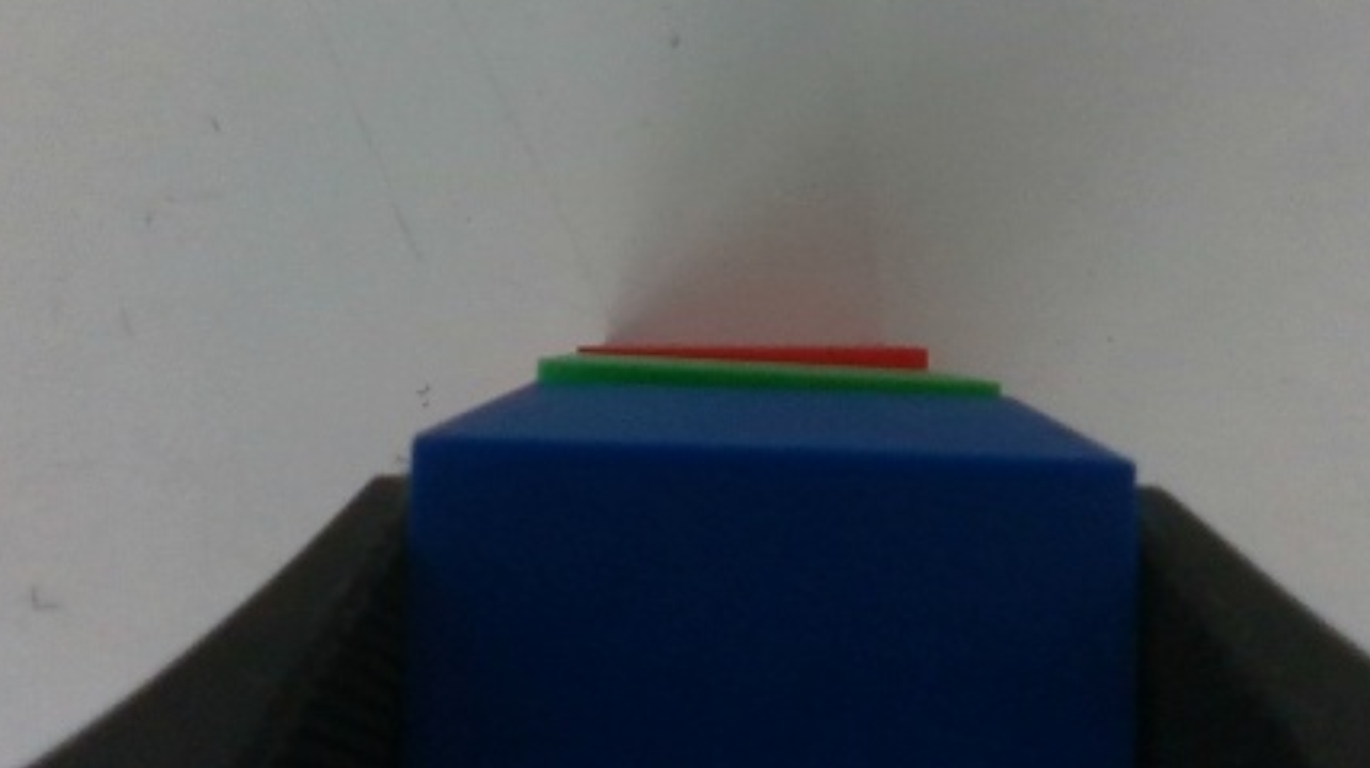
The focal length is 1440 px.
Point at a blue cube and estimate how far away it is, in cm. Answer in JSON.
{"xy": [776, 590], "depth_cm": 10.7}
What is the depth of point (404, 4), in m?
0.26
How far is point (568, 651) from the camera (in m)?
0.11
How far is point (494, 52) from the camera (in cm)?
26.0
